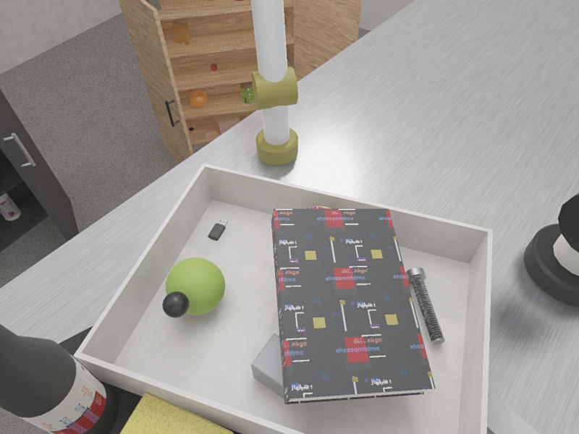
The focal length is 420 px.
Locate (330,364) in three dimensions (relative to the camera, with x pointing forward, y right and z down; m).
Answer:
(0.398, 0.039, 0.141)

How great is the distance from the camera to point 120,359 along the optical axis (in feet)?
1.619

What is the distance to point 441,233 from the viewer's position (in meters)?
0.547

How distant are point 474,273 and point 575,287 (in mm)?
118

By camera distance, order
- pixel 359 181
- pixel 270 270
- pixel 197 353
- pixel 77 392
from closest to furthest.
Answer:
pixel 77 392 → pixel 197 353 → pixel 270 270 → pixel 359 181

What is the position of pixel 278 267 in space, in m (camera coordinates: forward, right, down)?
(0.449, -0.012, 0.054)

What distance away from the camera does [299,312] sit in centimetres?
42.2

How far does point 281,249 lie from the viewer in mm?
460

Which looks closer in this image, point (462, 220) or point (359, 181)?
point (462, 220)

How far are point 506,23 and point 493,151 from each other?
0.499 metres

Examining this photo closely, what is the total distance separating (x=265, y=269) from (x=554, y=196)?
47.0cm

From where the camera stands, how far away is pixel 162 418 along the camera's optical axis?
0.418 metres

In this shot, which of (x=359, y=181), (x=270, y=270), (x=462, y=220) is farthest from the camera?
(x=359, y=181)

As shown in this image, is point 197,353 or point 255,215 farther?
point 255,215

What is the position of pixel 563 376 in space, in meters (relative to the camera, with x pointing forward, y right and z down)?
(0.478, 0.315, 0.184)

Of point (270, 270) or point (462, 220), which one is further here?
point (462, 220)

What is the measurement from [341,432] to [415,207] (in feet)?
1.134

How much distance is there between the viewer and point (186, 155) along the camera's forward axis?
73.06 inches

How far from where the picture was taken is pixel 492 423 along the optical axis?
43.1cm

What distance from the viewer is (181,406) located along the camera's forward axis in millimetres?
438

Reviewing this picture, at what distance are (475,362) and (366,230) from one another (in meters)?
0.181

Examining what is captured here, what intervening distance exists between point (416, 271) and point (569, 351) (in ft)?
0.645

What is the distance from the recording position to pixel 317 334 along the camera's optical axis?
1.353 feet
